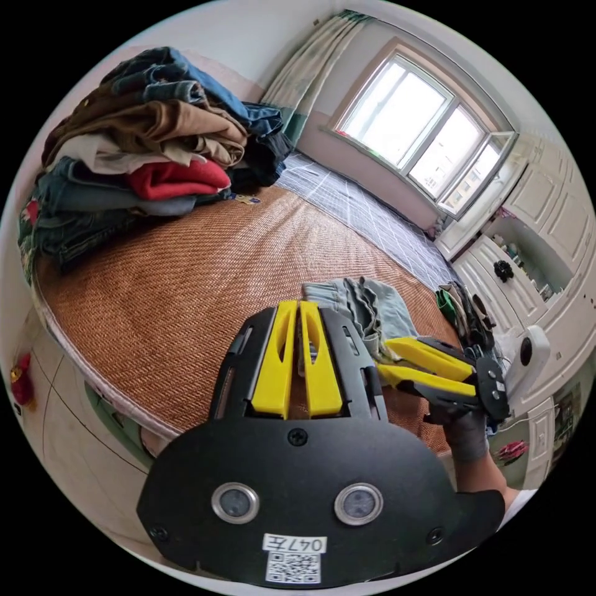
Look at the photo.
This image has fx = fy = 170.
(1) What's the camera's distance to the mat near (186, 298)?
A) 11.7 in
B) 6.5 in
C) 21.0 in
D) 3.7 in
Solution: C)
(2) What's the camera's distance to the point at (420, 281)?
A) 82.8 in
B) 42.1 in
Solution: A)
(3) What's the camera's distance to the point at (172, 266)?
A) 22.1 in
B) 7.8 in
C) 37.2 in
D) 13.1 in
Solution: A)
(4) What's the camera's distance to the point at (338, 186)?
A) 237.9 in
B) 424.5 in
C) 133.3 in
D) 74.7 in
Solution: C)
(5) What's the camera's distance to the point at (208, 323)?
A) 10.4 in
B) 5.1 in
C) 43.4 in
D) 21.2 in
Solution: D)
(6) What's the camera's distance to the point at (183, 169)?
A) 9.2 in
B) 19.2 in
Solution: B)
